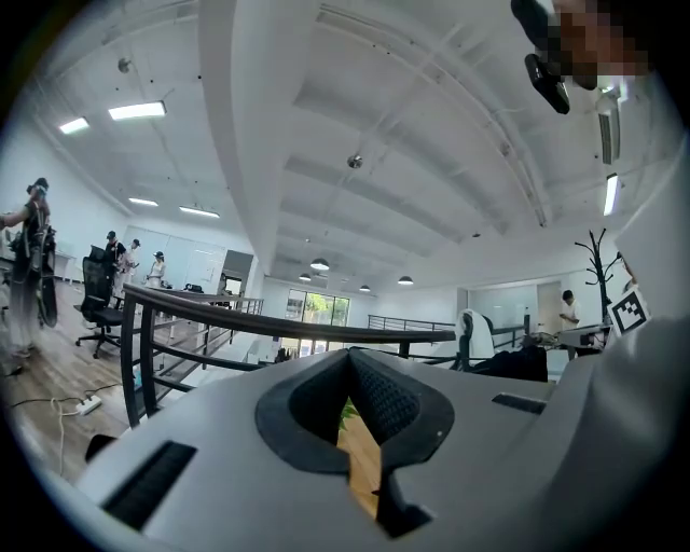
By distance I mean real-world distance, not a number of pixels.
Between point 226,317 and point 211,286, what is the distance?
4.650 m

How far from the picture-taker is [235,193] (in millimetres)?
1539

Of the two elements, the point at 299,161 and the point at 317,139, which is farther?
the point at 299,161

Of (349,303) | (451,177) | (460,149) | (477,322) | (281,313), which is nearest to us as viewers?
(477,322)

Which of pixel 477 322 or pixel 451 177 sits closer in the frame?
pixel 477 322

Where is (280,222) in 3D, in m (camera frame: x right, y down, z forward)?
(-2.010, -1.496, 4.726)

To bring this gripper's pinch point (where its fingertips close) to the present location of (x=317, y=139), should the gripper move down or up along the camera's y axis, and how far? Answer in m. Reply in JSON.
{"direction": "up", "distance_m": 2.274}

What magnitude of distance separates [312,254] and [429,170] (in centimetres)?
500.8

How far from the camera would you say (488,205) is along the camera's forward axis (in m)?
2.915

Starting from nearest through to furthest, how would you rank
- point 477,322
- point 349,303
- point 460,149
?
point 477,322
point 460,149
point 349,303

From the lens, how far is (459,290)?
192.45 inches

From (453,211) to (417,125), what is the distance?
2568 mm

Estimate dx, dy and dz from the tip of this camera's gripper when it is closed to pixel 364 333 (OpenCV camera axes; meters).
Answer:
(0.093, 0.283, 0.723)

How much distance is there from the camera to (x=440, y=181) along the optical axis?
2.618 metres

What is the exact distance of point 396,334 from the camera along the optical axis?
912 mm

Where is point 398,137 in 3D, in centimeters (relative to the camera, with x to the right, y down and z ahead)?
(80.0, -204.2, 201.0)

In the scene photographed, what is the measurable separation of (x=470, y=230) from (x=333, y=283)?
17.830ft

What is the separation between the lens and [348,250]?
599.3 cm

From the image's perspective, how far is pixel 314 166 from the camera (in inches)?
114.18

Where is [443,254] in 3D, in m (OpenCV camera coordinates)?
(3.462, -0.566, 5.255)

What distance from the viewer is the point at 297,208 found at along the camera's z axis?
4222 mm

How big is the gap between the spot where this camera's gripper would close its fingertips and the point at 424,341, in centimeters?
112.1

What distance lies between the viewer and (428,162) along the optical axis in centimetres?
237.0

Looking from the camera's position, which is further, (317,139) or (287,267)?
(287,267)

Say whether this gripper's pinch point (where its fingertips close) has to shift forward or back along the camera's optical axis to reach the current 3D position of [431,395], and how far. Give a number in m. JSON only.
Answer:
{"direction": "back", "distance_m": 0.058}

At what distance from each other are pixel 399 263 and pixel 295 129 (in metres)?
6.099

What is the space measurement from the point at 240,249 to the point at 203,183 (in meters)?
2.123
